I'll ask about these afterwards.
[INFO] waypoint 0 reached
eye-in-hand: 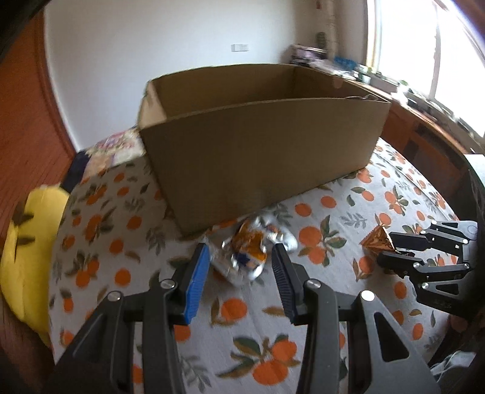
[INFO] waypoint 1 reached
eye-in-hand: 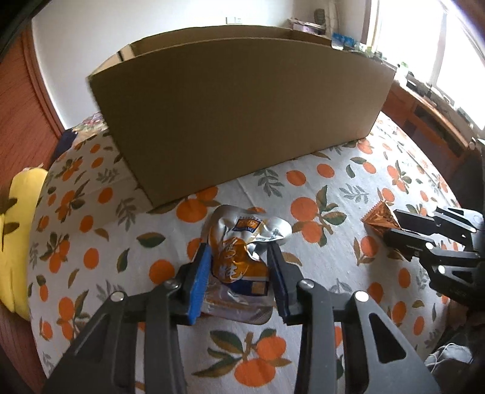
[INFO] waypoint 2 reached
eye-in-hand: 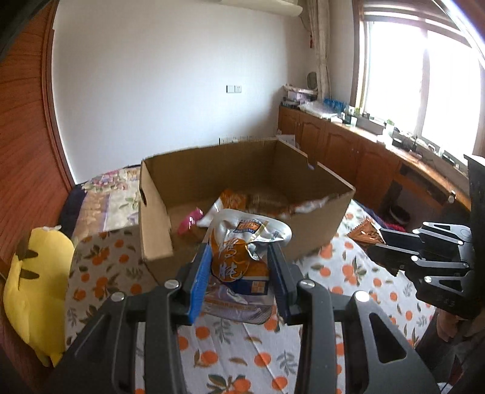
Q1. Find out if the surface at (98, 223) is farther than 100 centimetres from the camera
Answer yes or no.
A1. No.

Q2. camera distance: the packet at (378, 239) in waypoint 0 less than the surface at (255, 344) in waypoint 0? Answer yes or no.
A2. No.

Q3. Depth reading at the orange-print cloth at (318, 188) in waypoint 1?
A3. 16.9 centimetres.

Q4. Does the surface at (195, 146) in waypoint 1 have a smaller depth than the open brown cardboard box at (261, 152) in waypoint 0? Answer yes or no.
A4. Yes.

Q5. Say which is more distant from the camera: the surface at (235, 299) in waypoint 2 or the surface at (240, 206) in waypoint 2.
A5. The surface at (240, 206) in waypoint 2.

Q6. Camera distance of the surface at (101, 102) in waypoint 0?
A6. 122.2 centimetres.

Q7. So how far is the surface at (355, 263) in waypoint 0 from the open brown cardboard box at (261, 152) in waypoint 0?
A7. 14.4 centimetres.

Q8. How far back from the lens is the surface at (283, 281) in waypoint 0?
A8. 8.6 centimetres.

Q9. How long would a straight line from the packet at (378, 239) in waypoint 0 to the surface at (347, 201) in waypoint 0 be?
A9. 6.7 centimetres.

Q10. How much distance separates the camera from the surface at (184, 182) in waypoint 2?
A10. 37.1 centimetres.

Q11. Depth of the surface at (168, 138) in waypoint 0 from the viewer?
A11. 10.3 centimetres.

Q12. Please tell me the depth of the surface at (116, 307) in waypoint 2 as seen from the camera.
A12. 5.6 centimetres.

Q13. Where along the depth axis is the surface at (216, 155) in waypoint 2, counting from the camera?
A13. 37.1 centimetres.

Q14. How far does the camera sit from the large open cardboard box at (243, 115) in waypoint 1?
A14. 11.5 centimetres.

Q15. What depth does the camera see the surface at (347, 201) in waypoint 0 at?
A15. 21.2 centimetres.

